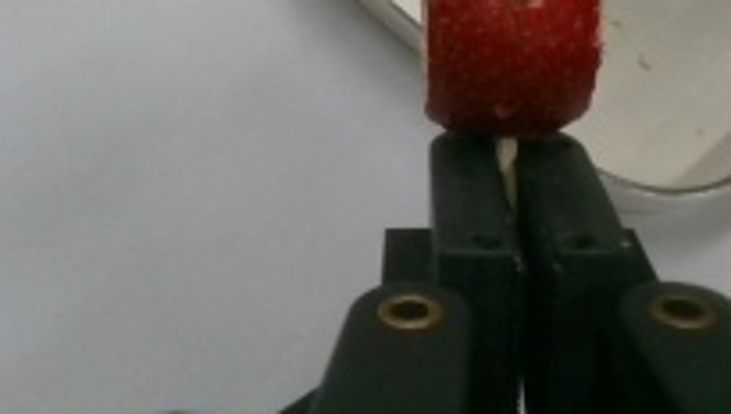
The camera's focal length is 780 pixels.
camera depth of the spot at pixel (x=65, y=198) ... 18 centimeters
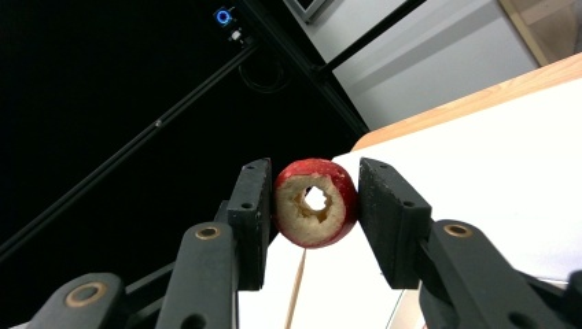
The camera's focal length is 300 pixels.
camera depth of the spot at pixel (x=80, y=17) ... 120 centimeters
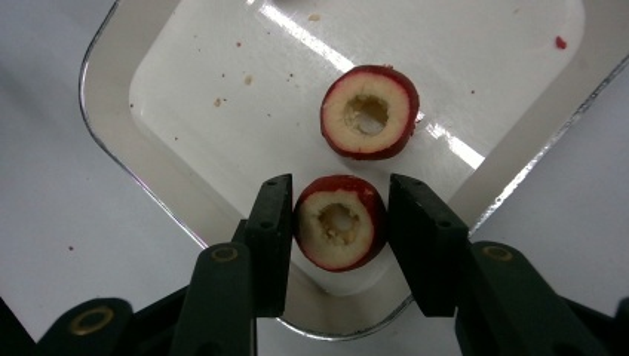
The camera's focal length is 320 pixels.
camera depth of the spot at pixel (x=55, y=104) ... 16 centimeters
